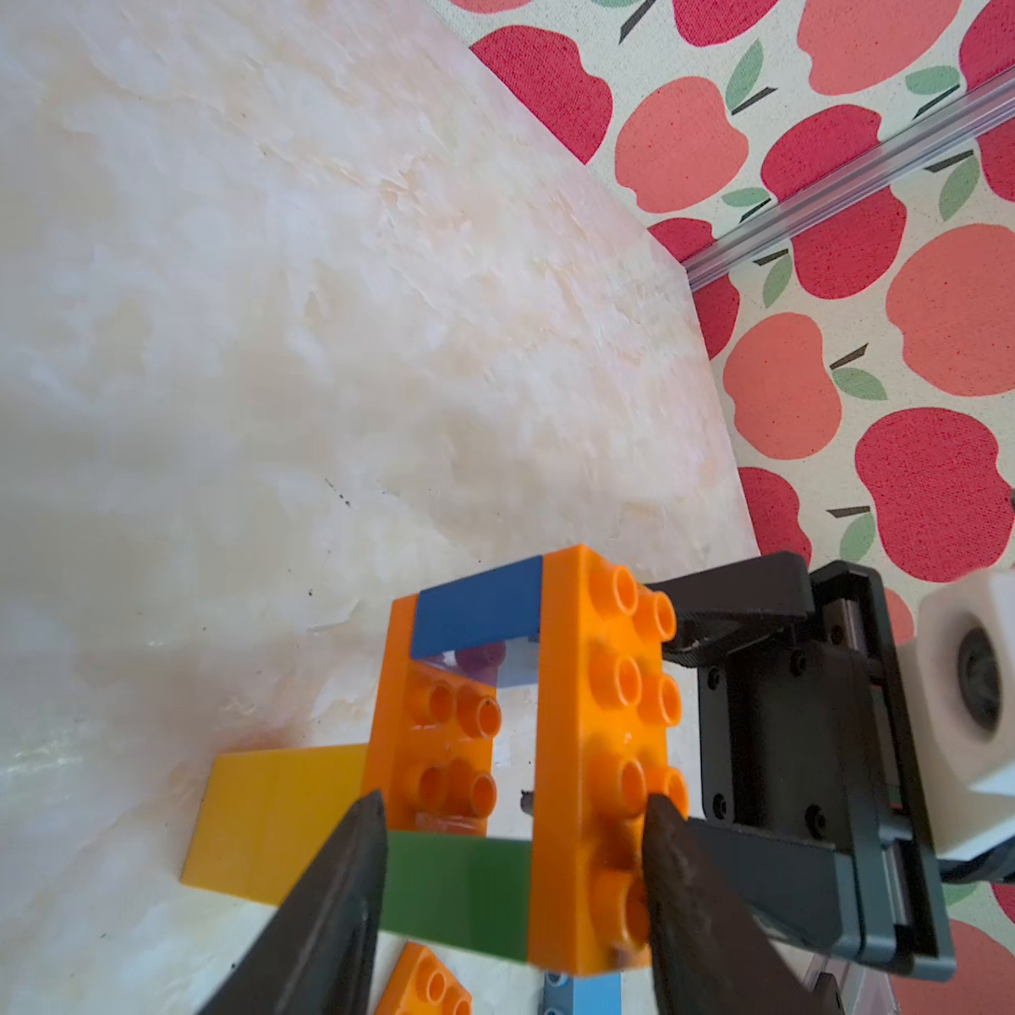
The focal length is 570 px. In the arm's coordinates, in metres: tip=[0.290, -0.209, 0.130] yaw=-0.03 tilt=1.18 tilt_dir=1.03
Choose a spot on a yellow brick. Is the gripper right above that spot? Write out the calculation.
Yellow brick: at (277, 798)
Spot straight below the gripper: (435, 817)
Error right in the image ~ 0.002 m
Error up in the image ~ 0.004 m
Image right, in the arm's axes = (cos(yaw), sin(yaw)) = (cos(-0.03), sin(-0.03)) = (1.000, -0.030)
Image up, in the arm's axes = (-sin(yaw), cos(yaw)) = (0.030, 1.000)
Move = error right * image right + error up * image up = 0.002 * (1.000, -0.030) + 0.004 * (0.030, 1.000) = (0.002, 0.004) m
Goal = tip + move = (0.290, -0.209) + (0.002, 0.004) = (0.292, -0.205) m
Length of the move = sqrt(0.002**2 + 0.004**2) = 0.004 m
Lined up (within 0.02 m)? 0.004 < 0.02, so yes
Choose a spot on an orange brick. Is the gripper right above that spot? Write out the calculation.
Orange brick: at (610, 695)
Spot straight below the gripper: (435, 817)
Error right in the image ~ -0.002 m
Error up in the image ~ 0.016 m
Image right, in the arm's axes = (cos(yaw), sin(yaw)) = (cos(-0.03), sin(-0.03)) = (1.000, -0.030)
Image up, in the arm's axes = (-sin(yaw), cos(yaw)) = (0.030, 1.000)
Move = error right * image right + error up * image up = -0.002 * (1.000, -0.030) + 0.016 * (0.030, 1.000) = (-0.002, 0.016) m
Goal = tip + move = (0.290, -0.209) + (-0.002, 0.016) = (0.288, -0.193) m
Length of the move = sqrt((-0.002)**2 + 0.016**2) = 0.016 m
Lined up (within 0.02 m)? 0.016 < 0.02, so yes
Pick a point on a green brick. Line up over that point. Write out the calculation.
Green brick: at (458, 879)
Spot straight below the gripper: (435, 817)
Error right in the image ~ -0.008 m, after correcting for the viewing angle (in raw pixels, the point is right of the landing spot)
Error up in the image ~ -0.007 m
Image right, in the arm's axes = (cos(yaw), sin(yaw)) = (cos(-0.03), sin(-0.03)) = (1.000, -0.030)
Image up, in the arm's axes = (-sin(yaw), cos(yaw)) = (0.030, 1.000)
Move = error right * image right + error up * image up = -0.008 * (1.000, -0.030) + (-0.007) * (0.030, 1.000) = (-0.008, -0.007) m
Goal = tip + move = (0.290, -0.209) + (-0.008, -0.007) = (0.282, -0.216) m
Length of the move = sqrt((-0.008)**2 + (-0.007)**2) = 0.011 m
Lined up to begin with (within 0.02 m)? 0.011 < 0.02, so yes
